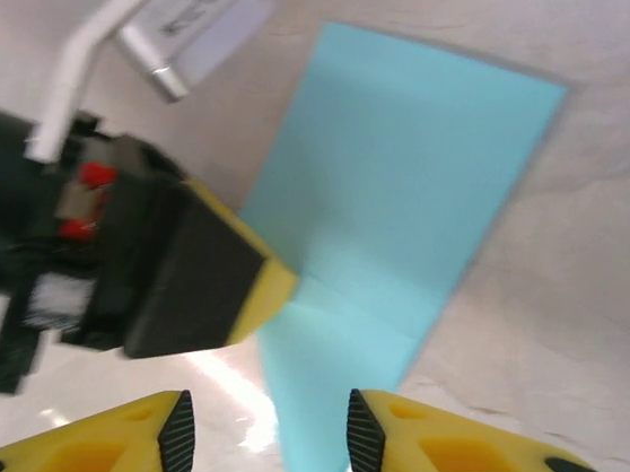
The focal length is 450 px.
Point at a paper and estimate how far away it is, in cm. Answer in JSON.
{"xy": [408, 139], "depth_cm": 17.1}
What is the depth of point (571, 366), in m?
0.144
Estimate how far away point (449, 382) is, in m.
0.160
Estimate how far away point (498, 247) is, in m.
0.155
